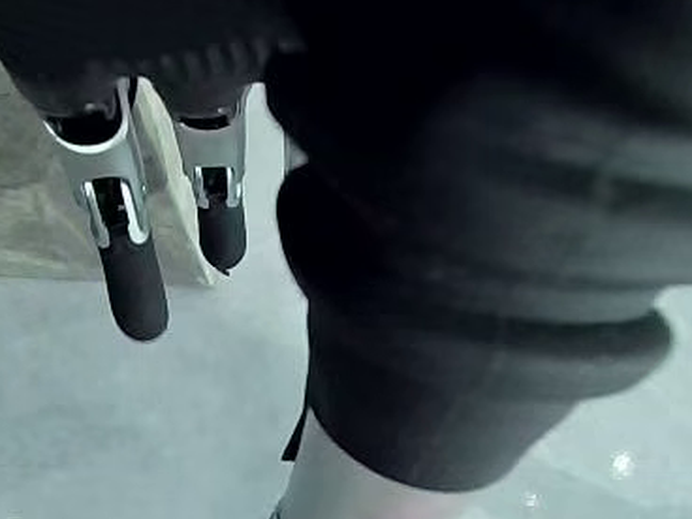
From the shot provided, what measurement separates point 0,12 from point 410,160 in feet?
0.190

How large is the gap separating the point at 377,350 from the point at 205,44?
1.96 inches

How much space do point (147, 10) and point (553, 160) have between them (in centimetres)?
5.3

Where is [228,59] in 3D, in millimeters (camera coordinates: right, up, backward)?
(-17, 29, -86)

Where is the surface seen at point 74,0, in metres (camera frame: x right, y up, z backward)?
(-0.033, 0.031, -0.072)

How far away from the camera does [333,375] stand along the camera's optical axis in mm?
69

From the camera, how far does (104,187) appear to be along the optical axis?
11.9 centimetres

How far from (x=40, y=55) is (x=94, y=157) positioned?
3.4 centimetres

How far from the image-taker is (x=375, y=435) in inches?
2.74

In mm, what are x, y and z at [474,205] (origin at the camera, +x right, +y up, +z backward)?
(12, 5, -55)

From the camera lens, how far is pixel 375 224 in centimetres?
6.0

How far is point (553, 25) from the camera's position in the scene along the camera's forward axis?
1.93 inches

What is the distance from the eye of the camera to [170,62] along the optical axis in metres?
0.085

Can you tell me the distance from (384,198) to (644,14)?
24 millimetres

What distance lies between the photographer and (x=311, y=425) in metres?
0.080

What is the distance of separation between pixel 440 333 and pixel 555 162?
0.019 meters

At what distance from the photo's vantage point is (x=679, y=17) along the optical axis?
47 millimetres

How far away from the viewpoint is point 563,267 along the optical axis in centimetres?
5.8
